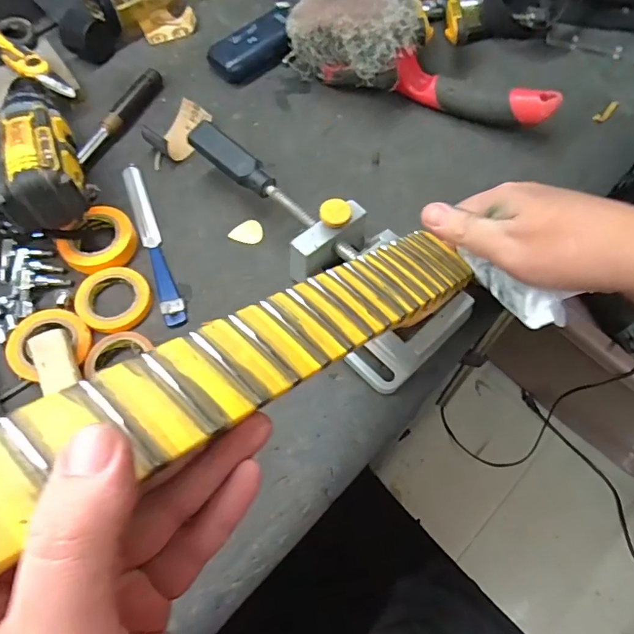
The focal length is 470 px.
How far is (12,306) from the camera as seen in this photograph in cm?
41.0

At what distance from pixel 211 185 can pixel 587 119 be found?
0.390 metres

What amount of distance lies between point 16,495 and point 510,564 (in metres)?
1.090

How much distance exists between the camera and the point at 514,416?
42.78 inches

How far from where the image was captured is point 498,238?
0.295 m

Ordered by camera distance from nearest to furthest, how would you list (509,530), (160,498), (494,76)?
1. (160,498)
2. (494,76)
3. (509,530)

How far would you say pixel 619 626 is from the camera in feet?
2.876

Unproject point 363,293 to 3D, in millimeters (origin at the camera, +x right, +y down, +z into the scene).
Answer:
(29, -14, 288)

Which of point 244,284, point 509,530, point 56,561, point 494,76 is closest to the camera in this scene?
point 56,561

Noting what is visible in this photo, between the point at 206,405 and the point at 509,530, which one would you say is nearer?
the point at 206,405

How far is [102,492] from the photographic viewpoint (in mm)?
141

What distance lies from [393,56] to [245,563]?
44.9 centimetres

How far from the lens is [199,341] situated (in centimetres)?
21.8

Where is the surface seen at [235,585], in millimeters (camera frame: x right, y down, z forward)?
(-55, 182, 314)

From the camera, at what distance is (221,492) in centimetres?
20.0

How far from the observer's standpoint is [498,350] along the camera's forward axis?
1184 mm

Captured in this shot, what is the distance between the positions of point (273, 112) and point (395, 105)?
0.128 metres

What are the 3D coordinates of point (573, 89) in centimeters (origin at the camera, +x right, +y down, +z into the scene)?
(27.8, -24.4, 49.8)

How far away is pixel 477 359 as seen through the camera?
1.608 ft

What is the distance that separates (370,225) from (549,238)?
17.1 cm

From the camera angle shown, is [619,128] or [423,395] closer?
[423,395]

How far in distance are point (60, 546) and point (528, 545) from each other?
1.109 m
